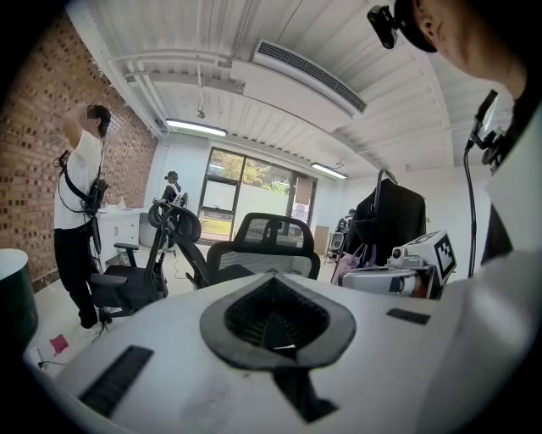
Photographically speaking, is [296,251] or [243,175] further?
[243,175]

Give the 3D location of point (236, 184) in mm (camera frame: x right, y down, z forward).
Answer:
(-971, -759, 3415)

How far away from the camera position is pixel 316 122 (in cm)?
161.2

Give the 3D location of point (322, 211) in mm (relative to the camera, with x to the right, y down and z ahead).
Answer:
(1707, -11, 4161)

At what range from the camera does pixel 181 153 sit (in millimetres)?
2654

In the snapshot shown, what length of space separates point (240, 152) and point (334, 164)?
2767 mm

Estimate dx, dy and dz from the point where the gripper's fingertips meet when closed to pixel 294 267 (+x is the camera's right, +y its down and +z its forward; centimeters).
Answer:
(10.0, 21.4, 46.9)

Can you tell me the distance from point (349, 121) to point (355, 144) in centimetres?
112.1

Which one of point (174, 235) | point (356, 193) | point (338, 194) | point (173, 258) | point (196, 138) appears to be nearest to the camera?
point (174, 235)

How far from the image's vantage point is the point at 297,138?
8.823ft

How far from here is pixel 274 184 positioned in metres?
3.82

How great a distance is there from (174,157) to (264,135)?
232.2cm

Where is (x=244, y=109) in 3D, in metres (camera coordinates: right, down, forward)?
(-0.513, -1.902, 1.982)

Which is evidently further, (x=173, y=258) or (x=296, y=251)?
(x=173, y=258)

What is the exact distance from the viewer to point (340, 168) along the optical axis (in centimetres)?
347.8

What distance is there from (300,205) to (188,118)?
388.0 cm

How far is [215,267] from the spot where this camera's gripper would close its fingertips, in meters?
0.44

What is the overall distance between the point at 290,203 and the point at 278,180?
853 millimetres

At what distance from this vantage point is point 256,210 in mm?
3643

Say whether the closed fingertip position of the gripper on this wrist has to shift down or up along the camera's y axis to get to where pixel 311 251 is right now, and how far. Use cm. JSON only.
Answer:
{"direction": "down", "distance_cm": 13.1}

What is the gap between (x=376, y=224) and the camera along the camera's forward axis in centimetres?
53.7

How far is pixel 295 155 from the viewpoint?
3632 millimetres

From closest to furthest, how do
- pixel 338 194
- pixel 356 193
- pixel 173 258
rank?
pixel 173 258 < pixel 356 193 < pixel 338 194

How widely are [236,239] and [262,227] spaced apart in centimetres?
11.6

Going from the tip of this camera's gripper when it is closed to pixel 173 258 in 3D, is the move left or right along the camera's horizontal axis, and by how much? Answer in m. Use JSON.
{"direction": "left", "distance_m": 1.836}

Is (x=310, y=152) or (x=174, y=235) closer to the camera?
(x=174, y=235)

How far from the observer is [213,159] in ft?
10.43
